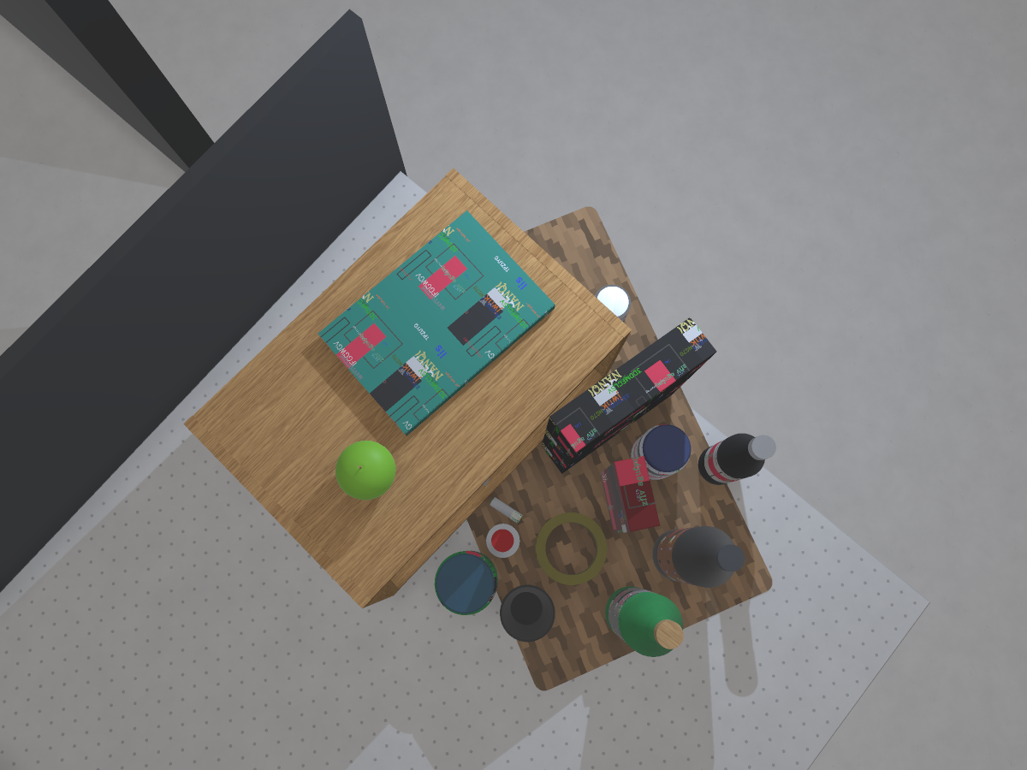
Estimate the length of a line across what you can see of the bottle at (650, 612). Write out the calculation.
Actual size ≈ 7.2 cm
Edges: (626, 642), (664, 597)
Size in pixels = √((664 − 626)² + (642 − 597)²) = 59 px
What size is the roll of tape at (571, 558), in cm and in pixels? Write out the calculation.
Actual size ≈ 10.3 cm
Edges: (571, 512), (571, 584)
Size in pixels = 584 − 512 = 72 px
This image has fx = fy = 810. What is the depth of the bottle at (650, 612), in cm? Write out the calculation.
Depth = focal length × actual size ÷ size in pixels = 810 × 7.2 ÷ 59 = 98.8 cm
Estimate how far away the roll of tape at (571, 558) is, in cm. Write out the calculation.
Depth = focal length × actual size ÷ size in pixels = 810 × 10.3 ÷ 72 = 115.9 cm
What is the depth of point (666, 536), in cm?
115.4
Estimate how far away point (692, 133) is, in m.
2.089
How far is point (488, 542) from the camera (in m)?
1.101
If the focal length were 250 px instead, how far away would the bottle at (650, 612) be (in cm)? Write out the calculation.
Depth = focal length × actual size ÷ size in pixels = 250 × 7.2 ÷ 59 = 30.5 cm
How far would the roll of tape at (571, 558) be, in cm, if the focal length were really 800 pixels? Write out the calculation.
Depth = focal length × actual size ÷ size in pixels = 800 × 10.3 ÷ 72 = 114.4 cm
